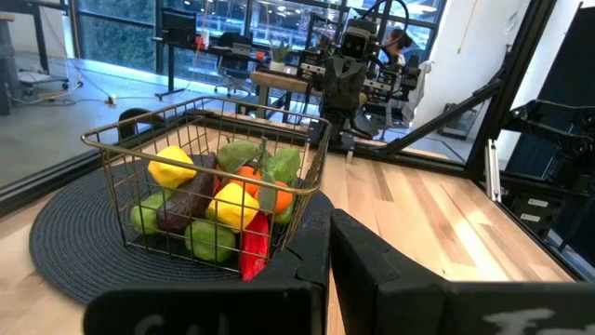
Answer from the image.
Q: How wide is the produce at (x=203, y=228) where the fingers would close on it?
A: My estimate is 5.1 centimetres.
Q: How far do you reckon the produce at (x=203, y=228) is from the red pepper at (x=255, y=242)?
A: It comes to 5.6 centimetres.
